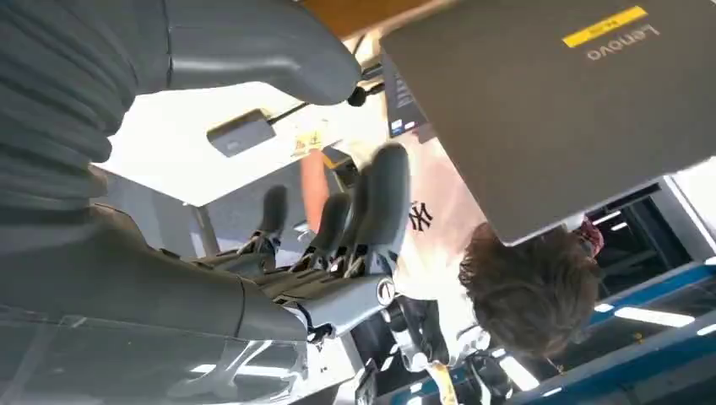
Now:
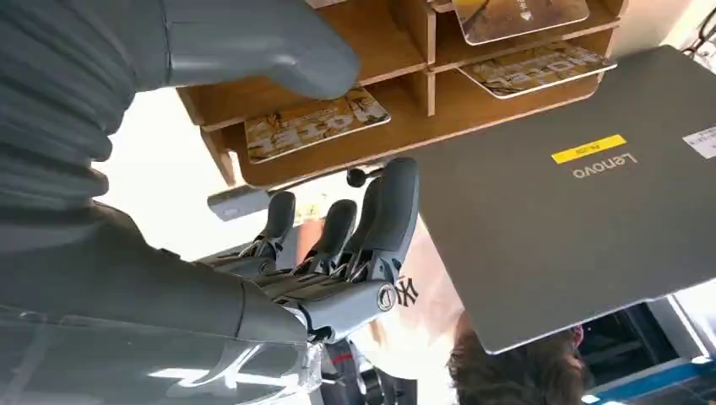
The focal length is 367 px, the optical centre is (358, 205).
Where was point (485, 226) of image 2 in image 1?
[494, 121]
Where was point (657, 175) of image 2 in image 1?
[682, 45]
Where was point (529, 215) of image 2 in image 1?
[541, 105]
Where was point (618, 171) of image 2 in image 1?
[637, 47]
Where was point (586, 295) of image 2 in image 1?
[602, 177]
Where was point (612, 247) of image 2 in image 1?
[630, 126]
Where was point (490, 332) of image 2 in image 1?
[504, 224]
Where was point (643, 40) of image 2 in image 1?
out of view
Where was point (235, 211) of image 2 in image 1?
[238, 144]
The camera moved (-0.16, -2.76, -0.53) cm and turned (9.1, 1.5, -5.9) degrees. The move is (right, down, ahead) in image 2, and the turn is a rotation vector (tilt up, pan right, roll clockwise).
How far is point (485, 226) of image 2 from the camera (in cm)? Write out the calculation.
In image 1: (494, 121)
Lens distortion: small
Corrected for the turn = (494, 121) rotated by (-9.1, -1.5, 5.9) degrees = (485, 194)
Shift in y = 194 - 226 = -32 px
Pixels from centre = 194 - 205 = -11 px
Depth = (focal length * move down - pixels from centre * move ahead) / shift = (367 * (-2.76) - (-11) * (-0.53)) / (-32) = (-1012.92 - 5.83) / (-32) = -1018.75 / (-32) = 31.8 cm
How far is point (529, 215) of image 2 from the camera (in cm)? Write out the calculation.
In image 1: (541, 105)
Lens distortion: small
Corrected for the turn = (541, 105) rotated by (-9.1, -1.5, 5.9) degrees = (531, 184)
Shift in y = 184 - 215 = -31 px
Pixels from centre = 184 - 205 = -21 px
Depth = (focal length * move down - pixels from centre * move ahead) / shift = (367 * (-2.76) - (-21) * (-0.53)) / (-31) = (-1012.92 - 11.13) / (-31) = -1024.05 / (-31) = 33.0 cm
